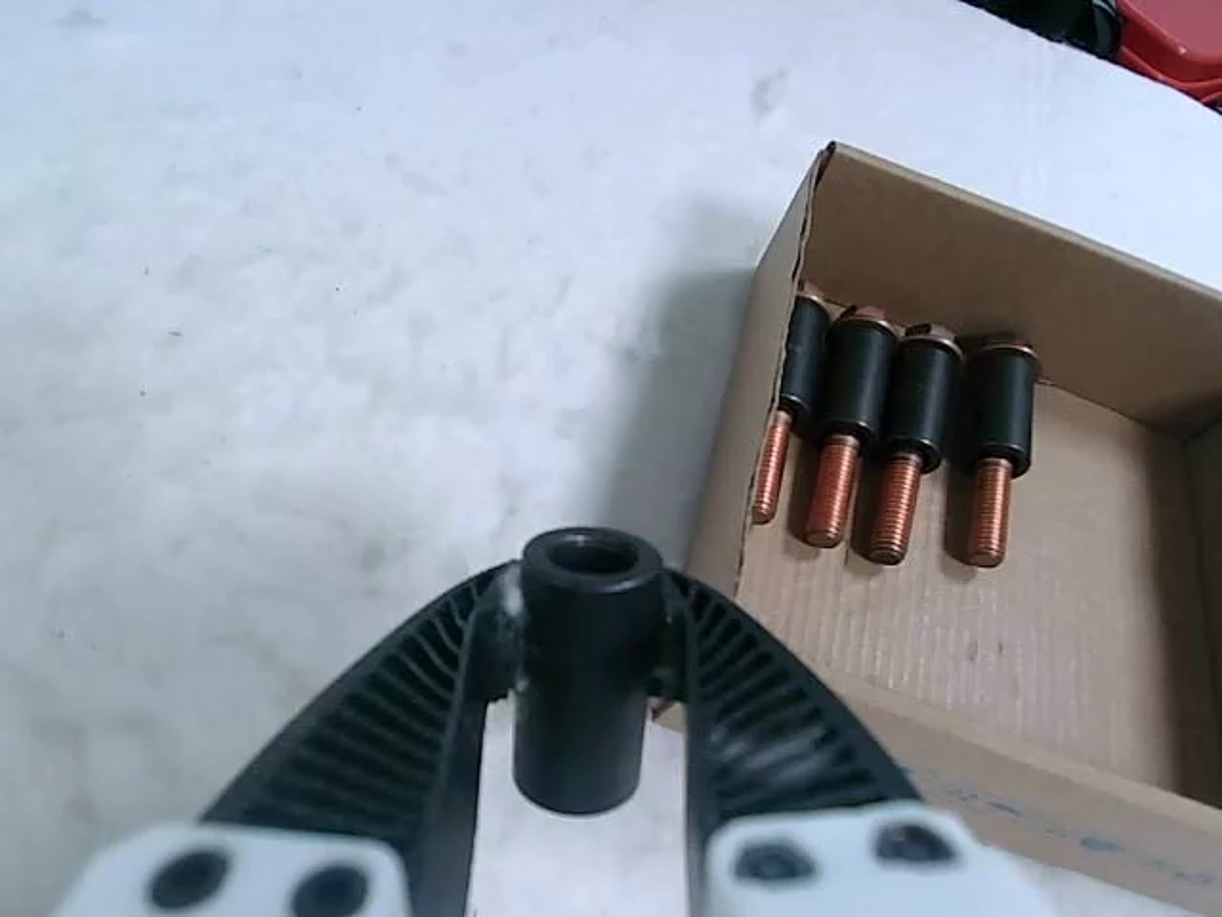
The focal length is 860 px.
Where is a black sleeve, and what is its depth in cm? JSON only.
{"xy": [587, 671], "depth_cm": 12.3}
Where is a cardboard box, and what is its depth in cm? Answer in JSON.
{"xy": [993, 249], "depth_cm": 23.4}
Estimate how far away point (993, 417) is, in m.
0.244
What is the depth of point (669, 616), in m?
0.125
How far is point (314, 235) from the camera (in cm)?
24.5
